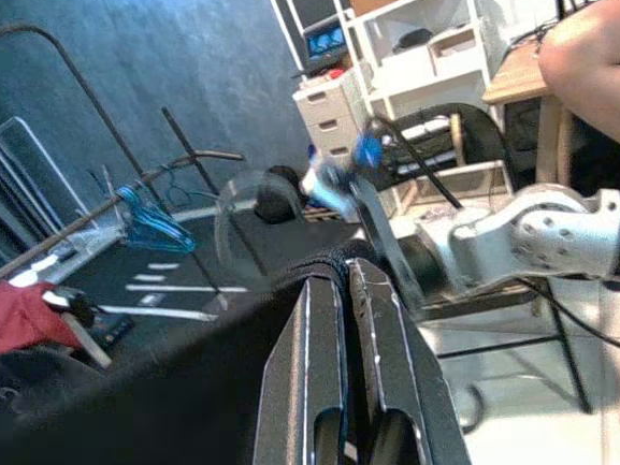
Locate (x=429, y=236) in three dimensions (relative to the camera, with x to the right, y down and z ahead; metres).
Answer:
(0.089, 0.003, 0.327)

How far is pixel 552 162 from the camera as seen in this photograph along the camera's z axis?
1063 mm

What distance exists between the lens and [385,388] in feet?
0.224

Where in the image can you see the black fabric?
(124,407)

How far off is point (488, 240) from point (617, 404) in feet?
3.239

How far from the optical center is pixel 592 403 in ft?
3.397

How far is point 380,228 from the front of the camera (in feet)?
1.051

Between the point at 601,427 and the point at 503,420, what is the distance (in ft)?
0.673

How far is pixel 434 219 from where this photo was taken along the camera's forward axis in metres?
0.338

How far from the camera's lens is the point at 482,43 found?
64.34 inches

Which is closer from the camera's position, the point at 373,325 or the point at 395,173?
the point at 373,325

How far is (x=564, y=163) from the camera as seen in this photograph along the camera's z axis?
1.053 m

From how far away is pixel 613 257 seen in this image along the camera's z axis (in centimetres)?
28.6

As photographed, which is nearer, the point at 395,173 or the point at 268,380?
the point at 268,380

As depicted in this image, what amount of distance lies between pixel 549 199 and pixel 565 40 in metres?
0.581

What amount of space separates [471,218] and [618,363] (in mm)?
1060

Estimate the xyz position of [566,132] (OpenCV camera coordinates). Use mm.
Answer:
(605, -236, 1016)

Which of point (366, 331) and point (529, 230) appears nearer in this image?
point (366, 331)
